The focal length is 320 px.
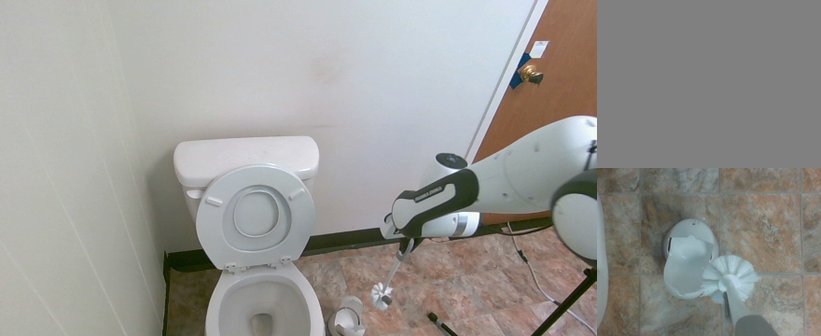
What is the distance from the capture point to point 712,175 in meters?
0.80

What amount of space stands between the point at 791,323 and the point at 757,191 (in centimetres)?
33.4

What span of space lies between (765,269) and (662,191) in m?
0.32

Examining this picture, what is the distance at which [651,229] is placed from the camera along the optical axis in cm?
78.9

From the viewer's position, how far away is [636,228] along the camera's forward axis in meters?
0.79

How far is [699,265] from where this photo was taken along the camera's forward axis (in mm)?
713

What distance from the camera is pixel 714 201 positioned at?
0.80m

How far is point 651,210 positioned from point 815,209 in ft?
1.35

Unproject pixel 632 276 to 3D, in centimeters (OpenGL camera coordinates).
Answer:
(-19.1, -6.1, -78.0)

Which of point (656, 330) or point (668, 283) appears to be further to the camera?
point (656, 330)

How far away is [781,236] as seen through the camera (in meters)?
0.80

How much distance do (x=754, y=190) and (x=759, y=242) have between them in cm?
13.0

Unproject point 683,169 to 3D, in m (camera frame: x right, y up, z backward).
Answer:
(-0.064, 0.209, -0.800)

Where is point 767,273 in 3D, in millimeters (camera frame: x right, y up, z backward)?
(144, -54, -797)

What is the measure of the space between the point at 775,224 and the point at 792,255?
0.284ft

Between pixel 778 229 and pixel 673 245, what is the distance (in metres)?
0.27

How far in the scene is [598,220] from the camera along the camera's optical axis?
767 mm

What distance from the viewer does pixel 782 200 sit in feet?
2.66

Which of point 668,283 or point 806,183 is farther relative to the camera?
point 806,183

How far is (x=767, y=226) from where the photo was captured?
0.80 m

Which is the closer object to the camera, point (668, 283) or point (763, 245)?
point (668, 283)
